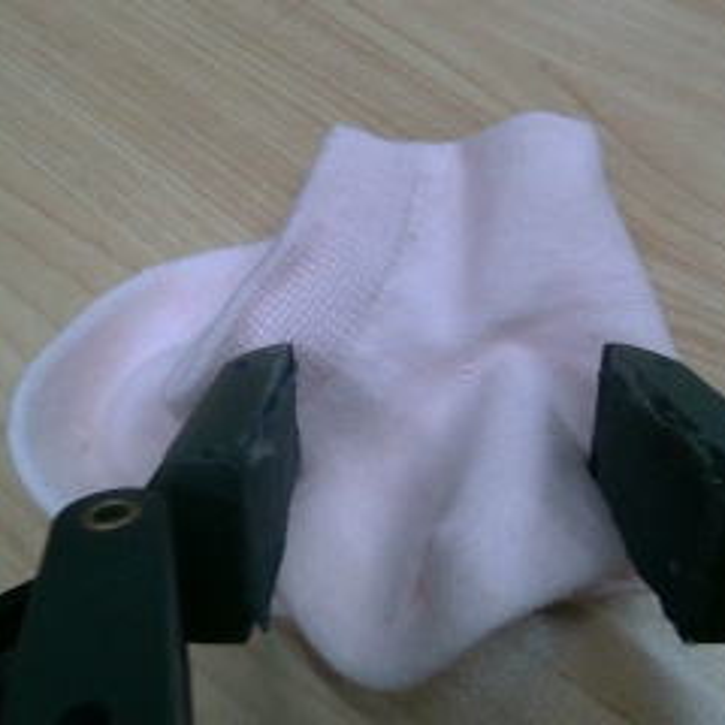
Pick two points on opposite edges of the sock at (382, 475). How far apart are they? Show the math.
True size ≈ 6.2 cm
Edge pixels: (277, 236), (461, 654)
Size in the image = √((461 - 277)² + (654 - 236)²) = 457 px
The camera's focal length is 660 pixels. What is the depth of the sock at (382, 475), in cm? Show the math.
Distance from the camera = focal length × true size / size in the image = 660 × 6.2 / 457 = 9.0 cm
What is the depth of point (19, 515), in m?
0.109
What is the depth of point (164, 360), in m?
0.099
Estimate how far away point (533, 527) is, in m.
0.083
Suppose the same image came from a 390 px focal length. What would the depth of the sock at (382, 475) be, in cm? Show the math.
Distance from the camera = focal length × true size / size in the image = 390 × 6.2 / 457 = 5.3 cm
